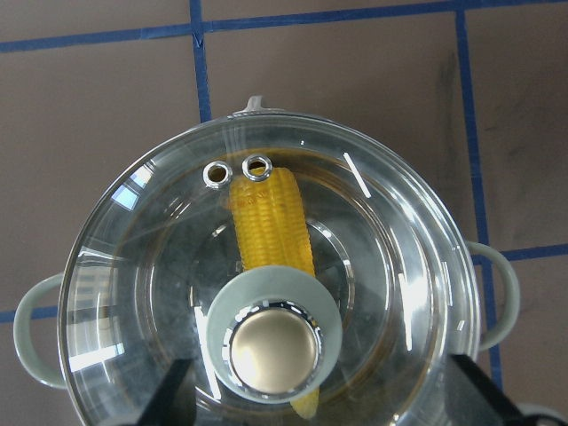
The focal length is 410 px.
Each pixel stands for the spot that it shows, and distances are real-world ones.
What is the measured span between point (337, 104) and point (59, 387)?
0.303 meters

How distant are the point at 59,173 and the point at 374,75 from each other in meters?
0.297

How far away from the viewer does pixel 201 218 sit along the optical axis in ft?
0.971

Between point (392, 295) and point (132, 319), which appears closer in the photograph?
point (132, 319)

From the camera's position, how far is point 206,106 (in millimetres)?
370

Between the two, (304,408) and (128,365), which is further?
(304,408)

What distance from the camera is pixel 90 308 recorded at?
238 millimetres

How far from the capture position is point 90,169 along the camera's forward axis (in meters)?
0.365

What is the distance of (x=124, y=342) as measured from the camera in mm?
255

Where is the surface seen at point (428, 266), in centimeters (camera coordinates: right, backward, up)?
(8.8, -25.9, -3.6)

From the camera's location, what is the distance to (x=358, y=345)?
1.051ft

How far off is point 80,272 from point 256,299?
0.369 ft

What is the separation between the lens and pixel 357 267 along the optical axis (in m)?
0.329

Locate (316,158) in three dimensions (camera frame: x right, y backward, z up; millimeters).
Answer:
(17, -260, 33)

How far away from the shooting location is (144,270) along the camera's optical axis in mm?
270

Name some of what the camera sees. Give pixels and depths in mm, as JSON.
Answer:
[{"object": "gold knob", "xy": [273, 353], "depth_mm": 176}, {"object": "yellow corn", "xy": [266, 222], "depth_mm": 275}]

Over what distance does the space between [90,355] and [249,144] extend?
0.154 m

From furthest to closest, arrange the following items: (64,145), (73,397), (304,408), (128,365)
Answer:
(64,145) > (304,408) > (128,365) > (73,397)
